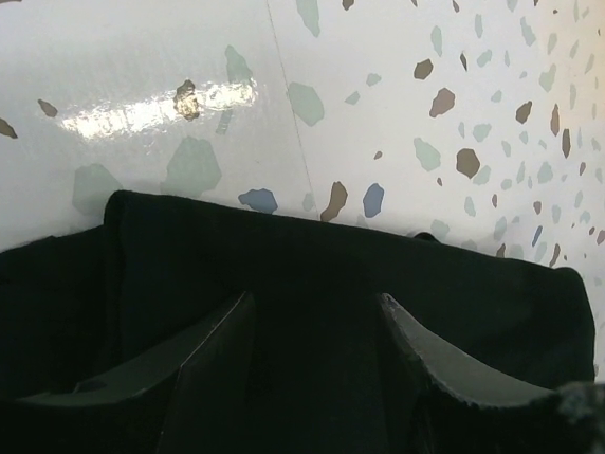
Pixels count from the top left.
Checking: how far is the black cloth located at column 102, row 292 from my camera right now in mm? 120 mm
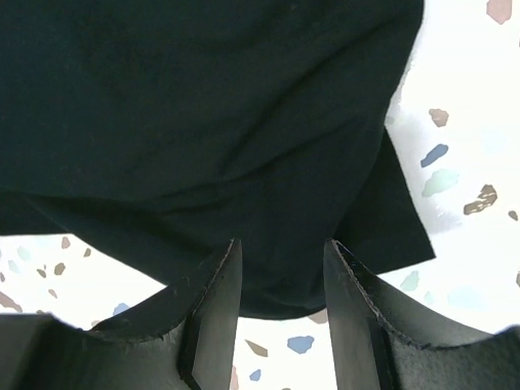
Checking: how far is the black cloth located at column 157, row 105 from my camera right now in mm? 221 mm
